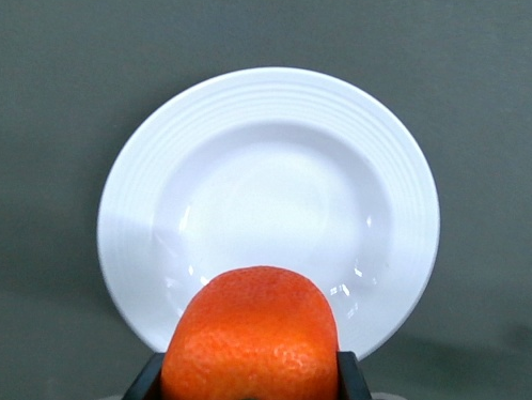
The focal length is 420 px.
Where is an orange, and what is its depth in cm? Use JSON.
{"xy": [250, 366], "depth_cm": 12.4}
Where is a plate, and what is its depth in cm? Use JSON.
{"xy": [269, 166], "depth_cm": 26.8}
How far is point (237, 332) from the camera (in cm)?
13.0
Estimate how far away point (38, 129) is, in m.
0.261
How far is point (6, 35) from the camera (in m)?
0.241
